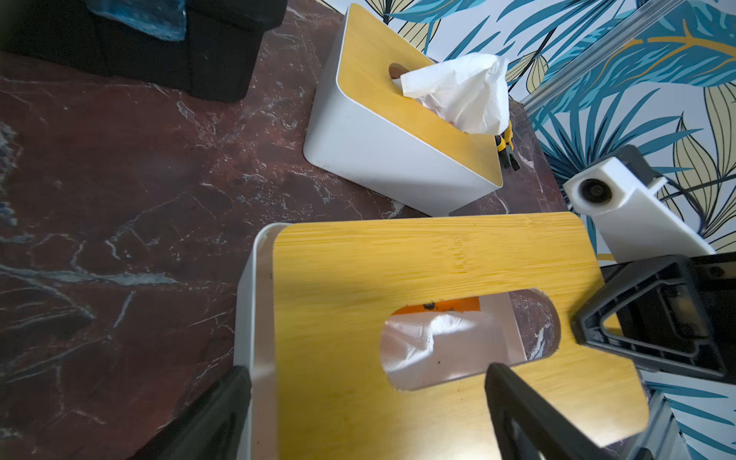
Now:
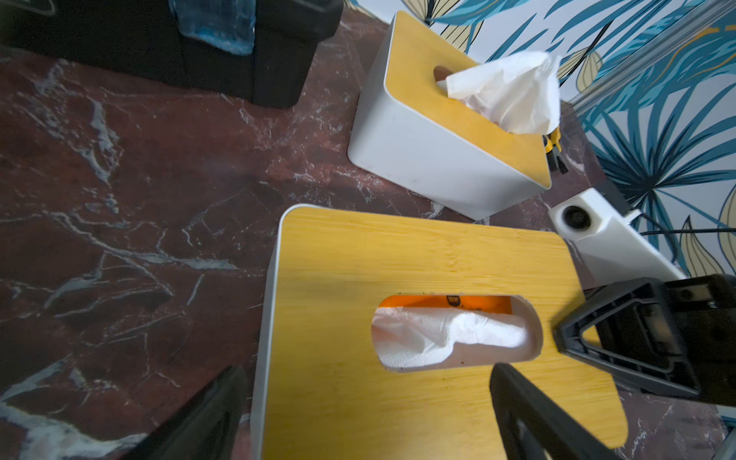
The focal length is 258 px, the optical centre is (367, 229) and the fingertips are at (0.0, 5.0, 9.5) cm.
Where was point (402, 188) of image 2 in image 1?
[361, 187]
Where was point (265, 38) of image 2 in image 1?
[199, 24]
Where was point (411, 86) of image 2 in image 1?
[366, 83]
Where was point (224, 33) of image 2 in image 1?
[146, 15]
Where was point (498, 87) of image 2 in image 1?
[452, 88]
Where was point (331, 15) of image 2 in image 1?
[274, 2]
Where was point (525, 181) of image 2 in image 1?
[478, 180]
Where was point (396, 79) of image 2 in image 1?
[349, 76]
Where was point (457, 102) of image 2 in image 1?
[413, 101]
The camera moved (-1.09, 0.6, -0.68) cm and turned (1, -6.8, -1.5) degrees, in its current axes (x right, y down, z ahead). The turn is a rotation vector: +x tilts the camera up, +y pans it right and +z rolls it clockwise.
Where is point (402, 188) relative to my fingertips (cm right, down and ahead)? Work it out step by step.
In image 1: (361, 187)
Lens distortion: small
With the camera's turn undone = (361, 187) rotated by (-1, 6.8, 1.5) degrees = (393, 192)
Shift in x = 393 - 402 = -9 px, too small to triangulate
Estimated depth ≈ 31.2 cm
Right of the camera ≈ 4.2 cm
Down from the camera ≈ -4.7 cm
Offset = (right, down, depth) - fingertips = (4.2, -4.7, 31.2) - (0.0, 5.0, 9.5) = (4.2, -9.7, 21.7) cm
Would closing now pinch that exact spot? no
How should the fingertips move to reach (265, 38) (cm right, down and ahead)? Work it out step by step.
In image 1: (199, 24)
Lens distortion: small
With the camera's turn undone = (199, 24) rotated by (-1, 6.8, 1.5) degrees = (246, 40)
Shift in x = 246 - 265 = -19 px
Pixels from centre = 246 - 367 = -121 px
Depth = (focal length · move right - pixels from centre · move ahead) / shift = (258 · (-1.09) - (-121) · (-0.68)) / (-19) = (-281.22 - 82.28) / (-19) = -363.5 / (-19) = 19.1 cm
Right of the camera ≈ -7.6 cm
Down from the camera ≈ -13.3 cm
Offset = (right, down, depth) - fingertips = (-7.6, -13.3, 19.1) - (0.0, 5.0, 9.5) = (-7.6, -18.3, 9.6) cm
Would closing now pinch that exact spot? no
